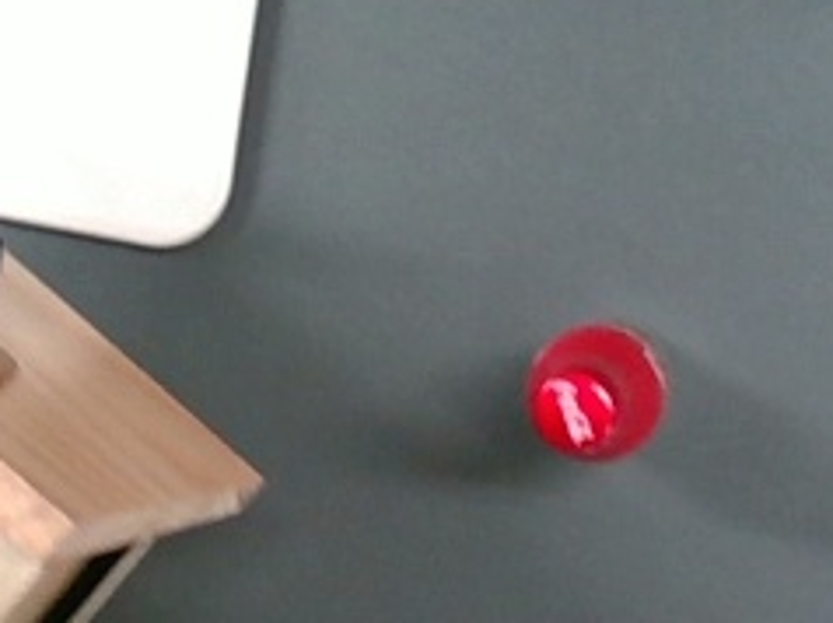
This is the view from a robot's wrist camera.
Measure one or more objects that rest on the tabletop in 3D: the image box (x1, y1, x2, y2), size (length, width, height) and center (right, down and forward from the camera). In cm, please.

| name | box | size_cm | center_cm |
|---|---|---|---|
| red cup | [528, 322, 668, 462] | [4.3, 4.1, 19.2] | [7.5, 2.5, 52.3] |

